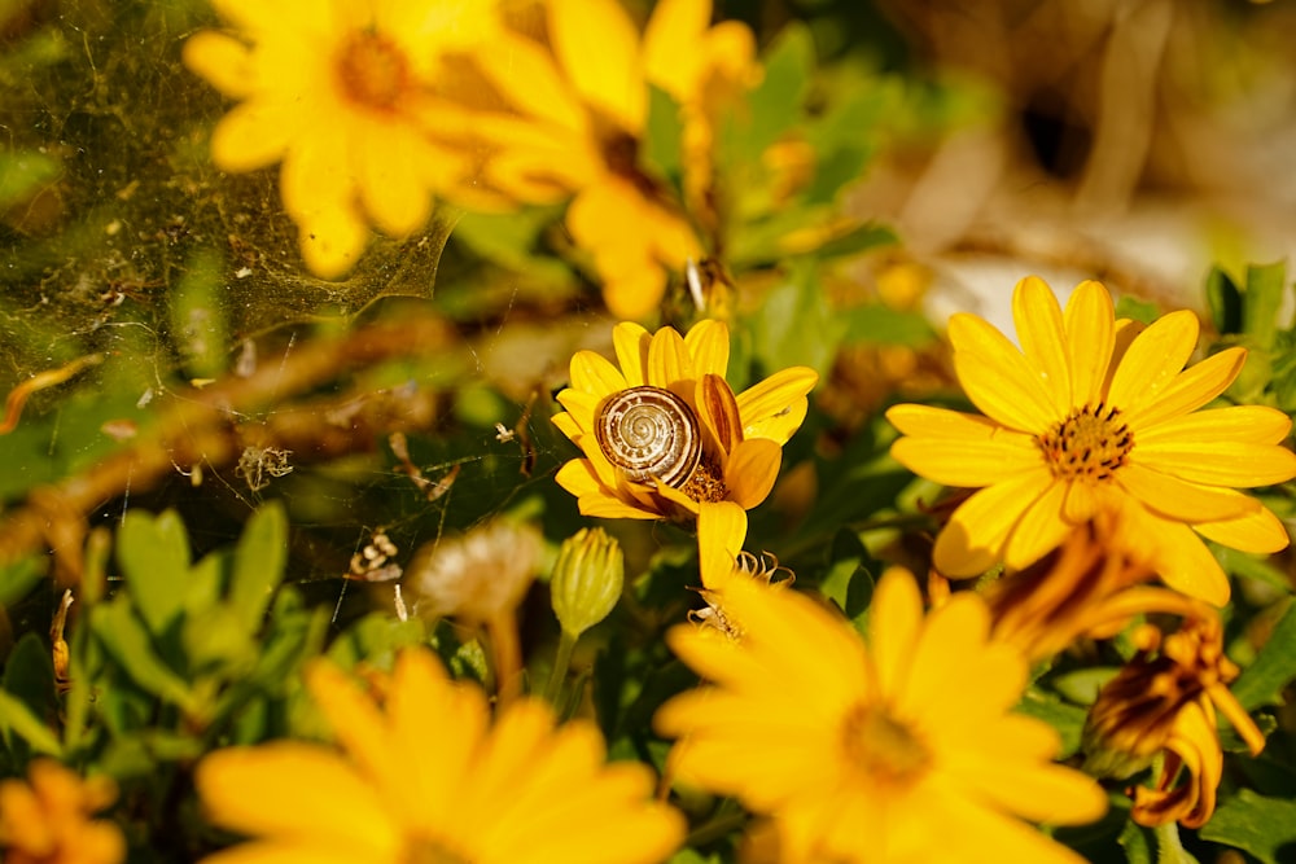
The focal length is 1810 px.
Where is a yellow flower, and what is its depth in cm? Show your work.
Position in the image: (673, 424)
Edge pixels: (567, 434), (805, 413)
Apparent size = sqrt((805 - 567)^2 + (434 - 413)^2) = 239 px
Actual size ≈ 3.3 cm
Distance = focal length * actual size / apparent size = 1810 * 3.3 / 239 = 25.0 cm
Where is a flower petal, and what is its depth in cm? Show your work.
Position in the image: (967, 457)
Edge pixels: (893, 457), (1042, 457)
Apparent size = 1042 - 893 = 149 px
Actual size ≈ 2.0 cm
Distance = focal length * actual size / apparent size = 1810 * 2.0 / 149 = 24.3 cm
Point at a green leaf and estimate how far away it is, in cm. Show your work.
Position in the image: (154, 565)
Edge pixels: (147, 513), (162, 634)
Apparent size = sqrt((162 - 147)^2 + (634 - 513)^2) = 122 px
Actual size ≈ 1.7 cm
Distance = focal length * actual size / apparent size = 1810 * 1.7 / 122 = 25.2 cm
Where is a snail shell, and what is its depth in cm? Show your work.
Position in the image: (649, 434)
Edge pixels: (601, 407), (696, 463)
Apparent size = sqrt((696 - 601)^2 + (463 - 407)^2) = 110 px
Actual size ≈ 1.5 cm
Distance = focal length * actual size / apparent size = 1810 * 1.5 / 110 = 24.7 cm
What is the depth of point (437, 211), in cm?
32.5
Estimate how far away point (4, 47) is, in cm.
31.1
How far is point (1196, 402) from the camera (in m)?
0.255
